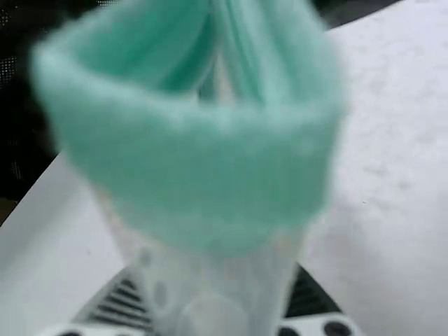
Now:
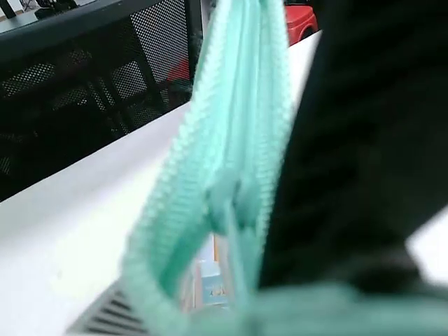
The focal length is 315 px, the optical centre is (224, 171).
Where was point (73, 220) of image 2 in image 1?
[83, 218]
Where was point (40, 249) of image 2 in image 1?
[64, 254]
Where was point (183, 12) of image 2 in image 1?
out of view
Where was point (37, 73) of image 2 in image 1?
out of view
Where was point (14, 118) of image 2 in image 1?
out of view
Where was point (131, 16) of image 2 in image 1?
out of view
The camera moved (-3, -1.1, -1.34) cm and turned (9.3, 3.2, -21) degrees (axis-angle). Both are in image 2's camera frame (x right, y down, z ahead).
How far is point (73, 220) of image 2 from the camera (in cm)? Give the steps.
Same point in image 1: (83, 218)
Lens distortion: small
Corrected for the turn = (83, 218) rotated by (-9.3, -3.2, 21) degrees = (40, 212)
Parallax in x = 40 - 73 = -33 px
Pixels from centre = 40 - 224 = -184 px
Depth = (focal length * move right - pixels from centre * move ahead) / parallax = (315 * (-3) - (-184) * (-1.34)) / (-33) = (-945 - 246.56) / (-33) = -1191.56 / (-33) = 36.1 cm
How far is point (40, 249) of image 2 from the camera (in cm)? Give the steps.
Same point in image 1: (64, 254)
Lens distortion: small
Corrected for the turn = (64, 254) rotated by (-9.3, -3.2, 21) degrees = (3, 241)
Parallax in x = 3 - 40 = -37 px
Pixels from centre = 3 - 224 = -221 px
Depth = (focal length * move right - pixels from centre * move ahead) / parallax = (315 * (-3) - (-221) * (-1.34)) / (-37) = (-945 - 296.14) / (-37) = -1241.14 / (-37) = 33.5 cm
